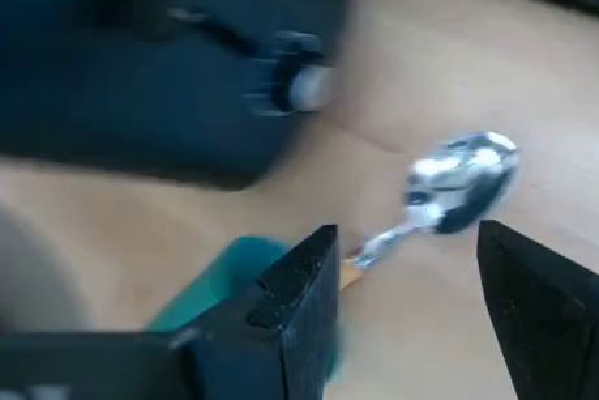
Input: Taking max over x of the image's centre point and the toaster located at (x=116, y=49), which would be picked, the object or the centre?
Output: the centre
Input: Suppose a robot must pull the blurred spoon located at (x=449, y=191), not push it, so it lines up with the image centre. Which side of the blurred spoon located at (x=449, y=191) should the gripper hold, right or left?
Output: left
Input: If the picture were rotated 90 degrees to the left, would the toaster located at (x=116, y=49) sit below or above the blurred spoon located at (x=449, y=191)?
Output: below
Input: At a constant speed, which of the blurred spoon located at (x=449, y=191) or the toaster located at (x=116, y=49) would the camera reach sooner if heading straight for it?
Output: the toaster
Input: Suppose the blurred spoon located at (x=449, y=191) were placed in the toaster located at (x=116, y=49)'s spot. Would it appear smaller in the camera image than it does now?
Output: no
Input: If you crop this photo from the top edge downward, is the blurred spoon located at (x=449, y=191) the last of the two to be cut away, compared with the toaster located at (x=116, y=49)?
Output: yes
